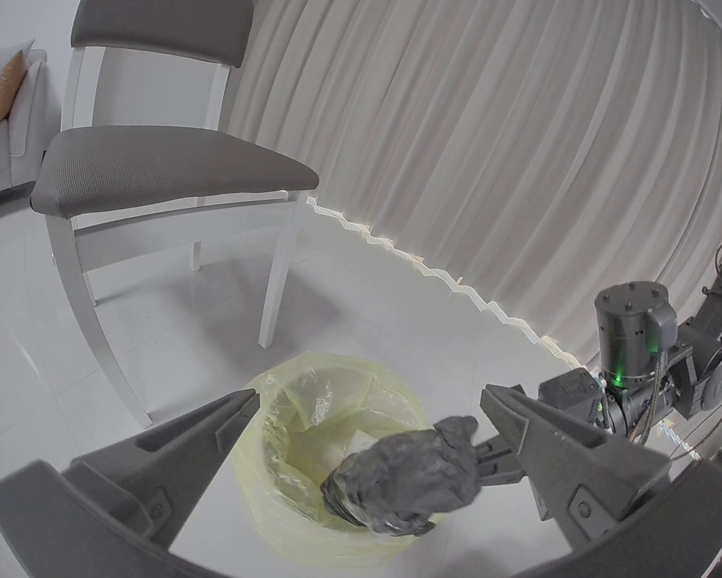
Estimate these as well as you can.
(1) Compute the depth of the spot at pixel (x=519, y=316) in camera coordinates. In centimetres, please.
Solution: 126.0
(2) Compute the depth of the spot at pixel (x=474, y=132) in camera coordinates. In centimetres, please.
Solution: 100.7
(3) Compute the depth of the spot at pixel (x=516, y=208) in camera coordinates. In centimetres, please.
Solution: 104.6
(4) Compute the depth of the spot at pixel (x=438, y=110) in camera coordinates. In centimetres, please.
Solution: 102.8
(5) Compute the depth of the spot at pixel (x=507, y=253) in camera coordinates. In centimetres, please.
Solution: 115.9
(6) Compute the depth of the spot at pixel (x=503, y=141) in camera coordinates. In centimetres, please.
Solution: 95.0
